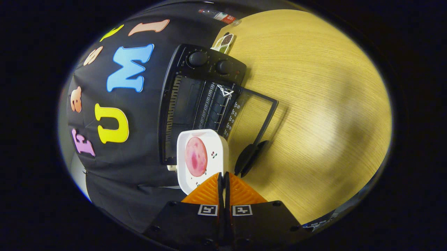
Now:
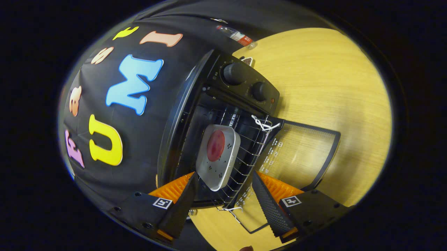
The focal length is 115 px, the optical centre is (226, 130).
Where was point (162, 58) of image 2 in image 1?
[152, 42]
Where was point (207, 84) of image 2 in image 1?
[178, 70]
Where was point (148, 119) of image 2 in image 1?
[147, 93]
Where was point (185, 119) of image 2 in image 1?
[166, 94]
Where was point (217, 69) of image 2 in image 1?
[184, 59]
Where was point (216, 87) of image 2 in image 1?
[184, 71]
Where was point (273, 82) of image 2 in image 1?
[246, 55]
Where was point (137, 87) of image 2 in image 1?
[134, 70]
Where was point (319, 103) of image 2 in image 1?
[278, 74]
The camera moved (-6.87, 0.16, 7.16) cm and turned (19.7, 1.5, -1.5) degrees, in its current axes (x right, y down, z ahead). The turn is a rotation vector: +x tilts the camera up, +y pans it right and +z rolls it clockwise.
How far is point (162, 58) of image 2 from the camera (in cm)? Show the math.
Same point in image 1: (152, 42)
Lens distortion: too large to triangulate
Estimated depth ≈ 44.5 cm
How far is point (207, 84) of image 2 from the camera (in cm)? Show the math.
Same point in image 1: (178, 70)
Lens distortion: too large to triangulate
Estimated depth ≈ 13.7 cm
